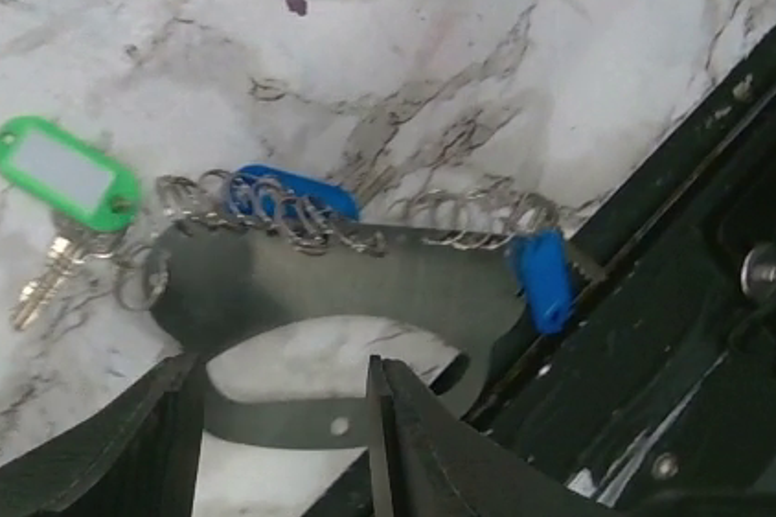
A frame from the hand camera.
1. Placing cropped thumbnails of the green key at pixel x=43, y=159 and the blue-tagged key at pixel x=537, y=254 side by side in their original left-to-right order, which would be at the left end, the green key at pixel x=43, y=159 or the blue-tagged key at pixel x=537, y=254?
the green key
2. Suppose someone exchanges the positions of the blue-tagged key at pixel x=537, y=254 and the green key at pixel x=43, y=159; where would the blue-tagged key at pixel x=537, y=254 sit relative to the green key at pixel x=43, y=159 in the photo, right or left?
left
